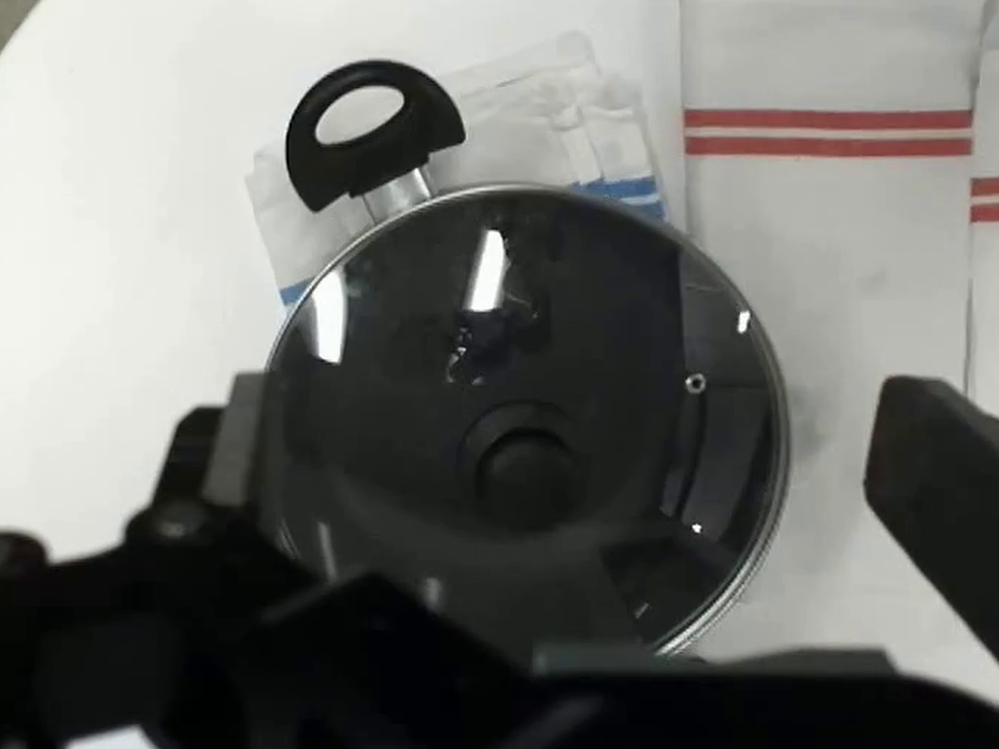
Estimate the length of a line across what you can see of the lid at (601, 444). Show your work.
True size ~ 24.1 cm
Opposite edges: (294, 312), (775, 520)
Size in the image = sqrt((775 - 294)**2 + (520 - 312)**2) = 524 px
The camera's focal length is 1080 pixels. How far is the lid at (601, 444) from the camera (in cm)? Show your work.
Depth = focal length * true size / size in the image = 1080 * 24.1 / 524 = 49.7 cm
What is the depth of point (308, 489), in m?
0.57
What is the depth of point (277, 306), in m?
0.63
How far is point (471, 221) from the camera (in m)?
0.53
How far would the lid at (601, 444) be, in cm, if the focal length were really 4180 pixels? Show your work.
Depth = focal length * true size / size in the image = 4180 * 24.1 / 524 = 192.2 cm
